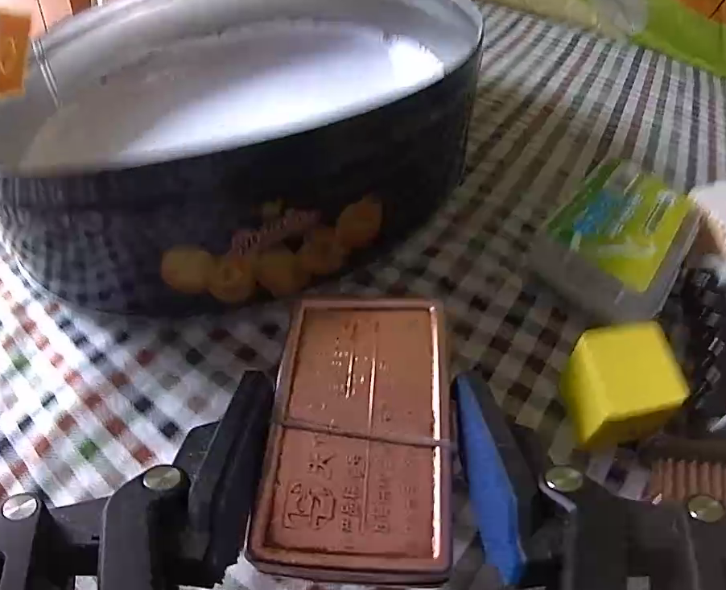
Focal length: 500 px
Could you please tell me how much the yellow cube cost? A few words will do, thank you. Can't tell from the photo.
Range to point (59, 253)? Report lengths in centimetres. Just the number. 14.6
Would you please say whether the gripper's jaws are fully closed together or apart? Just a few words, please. Apart, with the jaws open.
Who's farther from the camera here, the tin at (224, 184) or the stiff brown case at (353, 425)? tin
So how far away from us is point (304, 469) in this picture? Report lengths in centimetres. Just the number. 9.6
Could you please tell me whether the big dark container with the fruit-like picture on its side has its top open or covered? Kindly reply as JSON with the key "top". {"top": "open"}
